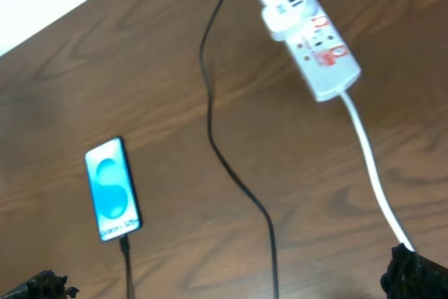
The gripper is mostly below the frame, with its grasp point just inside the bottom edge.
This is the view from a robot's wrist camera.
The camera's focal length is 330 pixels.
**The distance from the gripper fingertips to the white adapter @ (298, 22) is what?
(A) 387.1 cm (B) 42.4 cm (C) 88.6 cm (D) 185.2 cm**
(B) 42.4 cm

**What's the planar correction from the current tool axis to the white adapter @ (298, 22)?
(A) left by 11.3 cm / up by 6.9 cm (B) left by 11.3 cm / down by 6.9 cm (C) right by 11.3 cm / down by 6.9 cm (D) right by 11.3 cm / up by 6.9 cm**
(D) right by 11.3 cm / up by 6.9 cm

